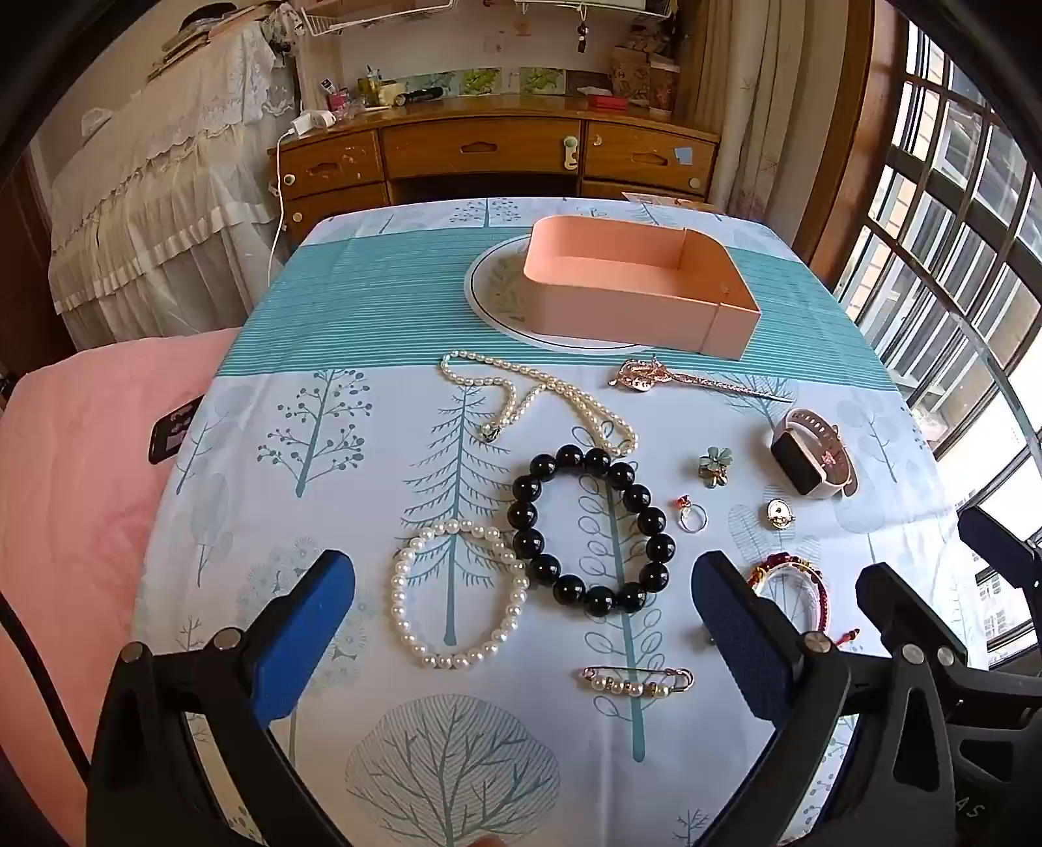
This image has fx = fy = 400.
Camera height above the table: 0.196 m
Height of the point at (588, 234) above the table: 0.029 m
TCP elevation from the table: 0.069 m
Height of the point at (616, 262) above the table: 0.000 m
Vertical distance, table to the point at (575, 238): 0.023 m
